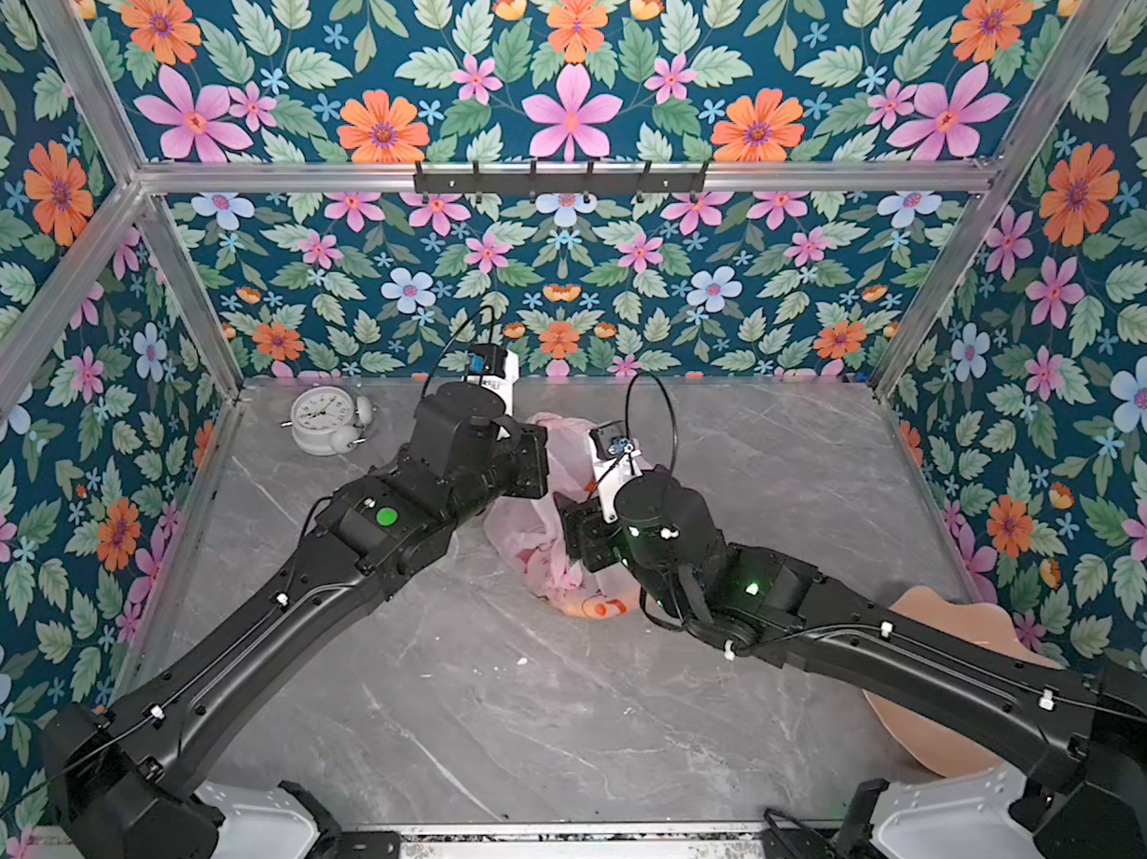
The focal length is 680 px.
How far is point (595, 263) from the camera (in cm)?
108.3
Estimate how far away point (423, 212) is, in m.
1.017
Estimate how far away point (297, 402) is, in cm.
113.0
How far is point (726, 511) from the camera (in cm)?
106.1
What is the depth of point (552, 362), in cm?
123.7
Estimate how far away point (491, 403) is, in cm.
54.4
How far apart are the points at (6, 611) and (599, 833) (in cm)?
71.1
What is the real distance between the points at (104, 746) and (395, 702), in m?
0.513
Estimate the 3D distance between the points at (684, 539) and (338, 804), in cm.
56.8
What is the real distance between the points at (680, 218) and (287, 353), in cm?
70.8
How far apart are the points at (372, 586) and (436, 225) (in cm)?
68.8
